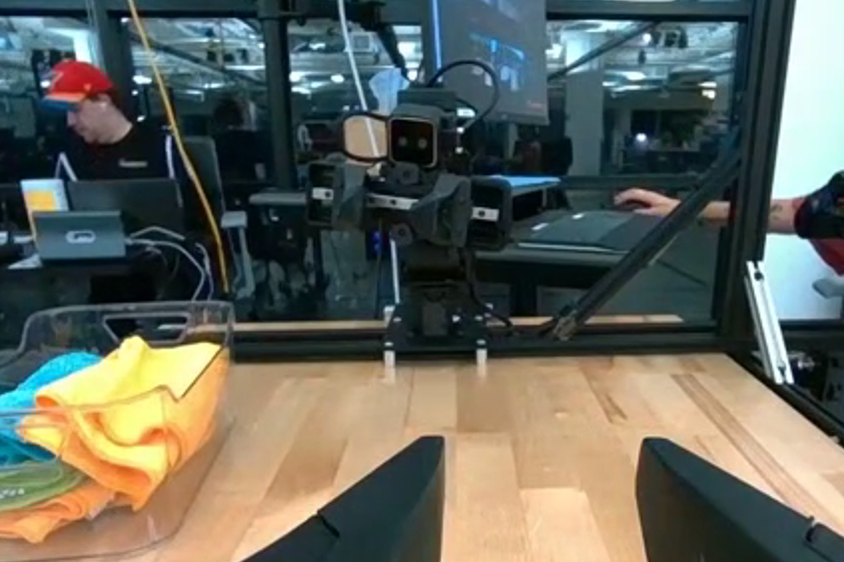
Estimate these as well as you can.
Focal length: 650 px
the orange towel at 144,397 width estimate ... 9.4 cm
the orange towel at 144,397 z-depth ... 39.8 cm
